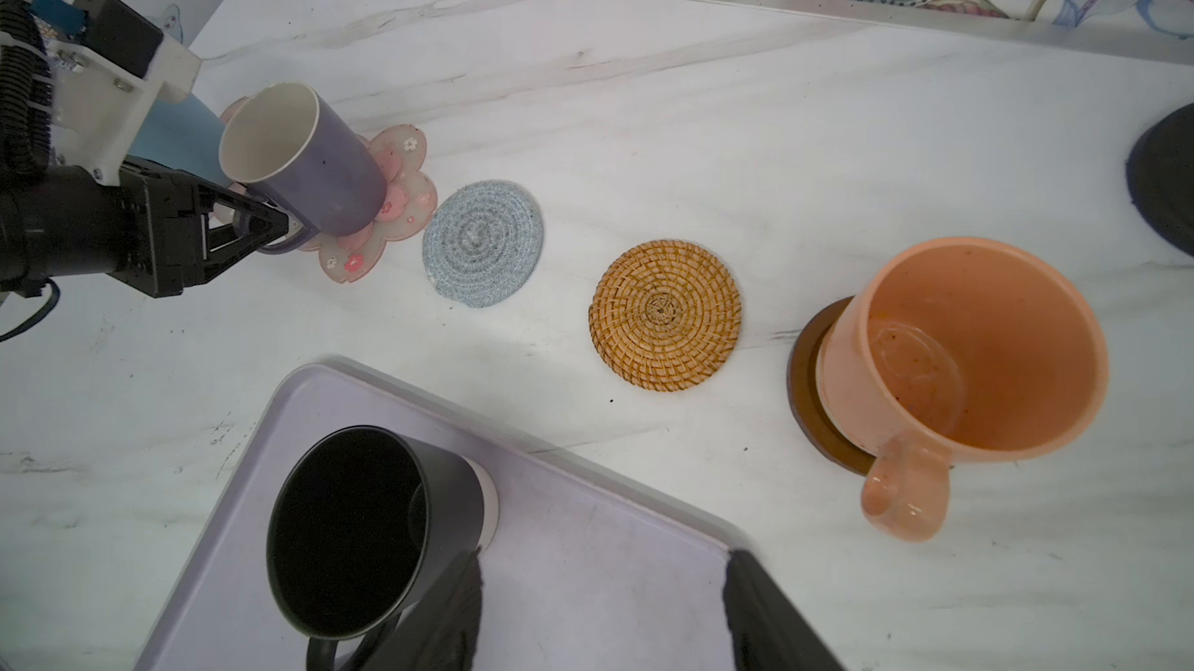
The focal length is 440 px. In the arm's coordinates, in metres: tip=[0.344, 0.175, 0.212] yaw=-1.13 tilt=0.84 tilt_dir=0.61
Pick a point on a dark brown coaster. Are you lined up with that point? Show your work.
Dark brown coaster: pixel (818, 427)
Where the gripper would land if it went straight down: (659, 538)
Error right in the image: about 0.100 m
Error up in the image: about 0.060 m
Image right, in the arm's axes = (cos(yaw), sin(yaw)) = (cos(-1.13), sin(-1.13)) = (0.427, -0.904)
Image up, in the arm's axes = (-sin(yaw), cos(yaw)) = (0.904, 0.427)
Move = error right * image right + error up * image up = 0.100 * (0.427, -0.904) + 0.060 * (0.904, 0.427) = (0.097, -0.065) m
New position = tip + move = (0.344, 0.175) + (0.097, -0.065) = (0.441, 0.110) m
Distance to move = sqrt(0.097^2 + (-0.065)^2) = 0.117 m
Lined up (within 0.02 m)? 0.117 >= 0.02, so no
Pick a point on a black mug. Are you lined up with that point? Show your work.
Black mug: pixel (382, 501)
Where the gripper would land if it went straight down: (659, 538)
Error right in the image: about -0.170 m
Error up in the image: about 0.018 m
Image right, in the arm's axes = (cos(yaw), sin(yaw)) = (cos(-1.13), sin(-1.13)) = (0.427, -0.904)
Image up, in the arm's axes = (-sin(yaw), cos(yaw)) = (0.904, 0.427)
Move = error right * image right + error up * image up = -0.170 * (0.427, -0.904) + 0.018 * (0.904, 0.427) = (-0.056, 0.161) m
New position = tip + move = (0.344, 0.175) + (-0.056, 0.161) = (0.288, 0.336) m
Distance to move = sqrt((-0.056)^2 + 0.161^2) = 0.170 m
Lined up (within 0.02 m)? 0.170 >= 0.02, so no
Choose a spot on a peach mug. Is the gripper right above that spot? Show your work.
Peach mug: pixel (962, 362)
Where the gripper would land if it went straight down: (659, 538)
Error right in the image: about 0.177 m
Error up in the image: about 0.090 m
Image right, in the arm's axes = (cos(yaw), sin(yaw)) = (cos(-1.13), sin(-1.13)) = (0.427, -0.904)
Image up, in the arm's axes = (-sin(yaw), cos(yaw)) = (0.904, 0.427)
Move = error right * image right + error up * image up = 0.177 * (0.427, -0.904) + 0.090 * (0.904, 0.427) = (0.157, -0.122) m
New position = tip + move = (0.344, 0.175) + (0.157, -0.122) = (0.501, 0.053) m
Distance to move = sqrt(0.157^2 + (-0.122)^2) = 0.199 m
Lined up (within 0.02 m)? 0.199 >= 0.02, so no
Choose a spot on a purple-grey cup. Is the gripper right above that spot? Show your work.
Purple-grey cup: pixel (291, 119)
Where the gripper would land if it went straight down: (659, 538)
Error right in the image: about -0.288 m
Error up in the image: about 0.295 m
Image right, in the arm's axes = (cos(yaw), sin(yaw)) = (cos(-1.13), sin(-1.13)) = (0.427, -0.904)
Image up, in the arm's axes = (-sin(yaw), cos(yaw)) = (0.904, 0.427)
Move = error right * image right + error up * image up = -0.288 * (0.427, -0.904) + 0.295 * (0.904, 0.427) = (0.144, 0.386) m
New position = tip + move = (0.344, 0.175) + (0.144, 0.386) = (0.488, 0.561) m
Distance to move = sqrt(0.144^2 + 0.386^2) = 0.412 m
Lined up (within 0.02 m)? 0.412 >= 0.02, so no
